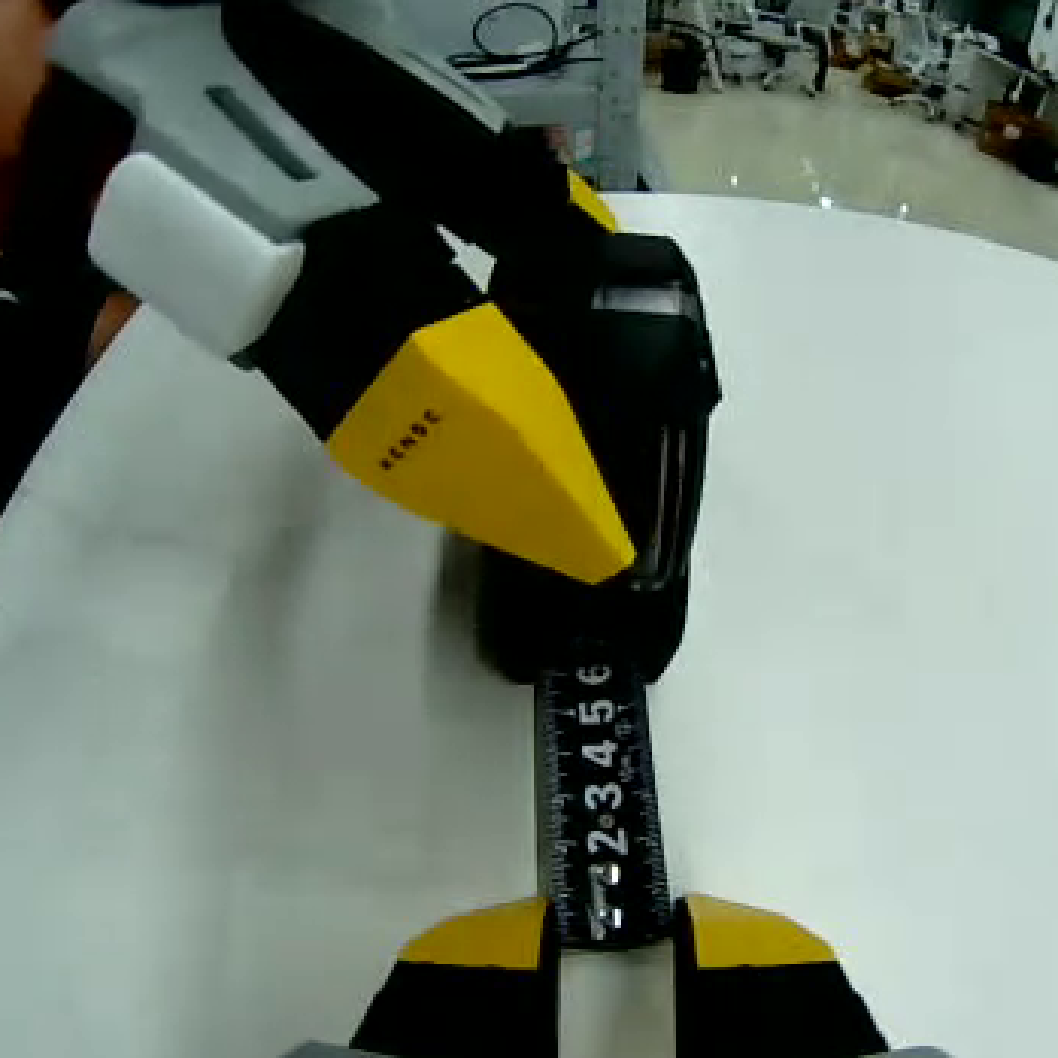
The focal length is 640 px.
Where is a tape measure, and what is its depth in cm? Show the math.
Pixel: (598, 826)
Edge pixels: (537, 809), (657, 793)
Apparent size = sqrt((657 - 537)^2 + (809 - 793)^2) = 121 px
Actual size ≈ 2.5 cm
Distance from the camera = focal length * actual size / apparent size = 640 * 2.5 / 121 = 13.2 cm
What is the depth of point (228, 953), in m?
0.114
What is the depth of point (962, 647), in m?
0.166
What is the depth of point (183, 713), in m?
0.146
